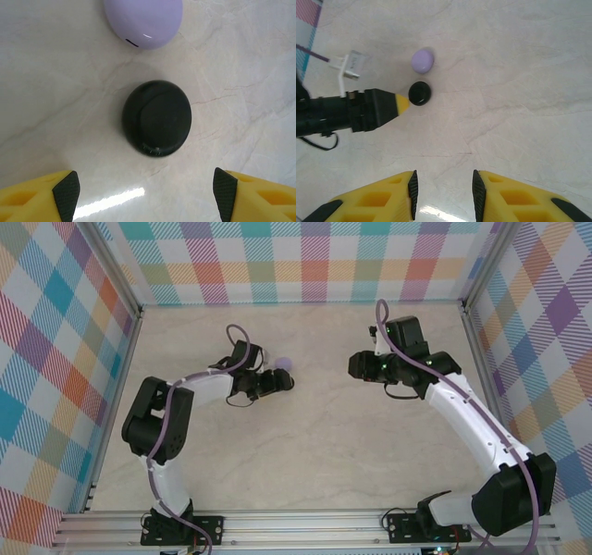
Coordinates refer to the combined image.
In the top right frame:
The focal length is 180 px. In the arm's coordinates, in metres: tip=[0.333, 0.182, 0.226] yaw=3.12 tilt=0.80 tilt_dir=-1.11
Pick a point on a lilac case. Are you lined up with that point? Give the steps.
Lilac case: pixel (422, 60)
Going straight down, the gripper lands at: (504, 161)
Gap right in the picture ~ -0.138 m
Gap up in the picture ~ 0.198 m
Picture right, in the arm's axes = (cos(yaw), sin(yaw)) = (cos(3.12), sin(3.12)) = (-1.000, 0.022)
Picture up, in the arm's axes = (-sin(yaw), cos(yaw)) = (-0.022, -1.000)
Move = gap right * picture right + gap up * picture up = -0.138 * (-1.000, 0.022) + 0.198 * (-0.022, -1.000) = (0.134, -0.201) m
Target = tip + move = (0.333, 0.182) + (0.134, -0.201) = (0.467, -0.019) m
Distance to move = sqrt(0.134**2 + (-0.201)**2) = 0.242 m
Lined up (within 0.02 m)? 0.242 >= 0.02, so no
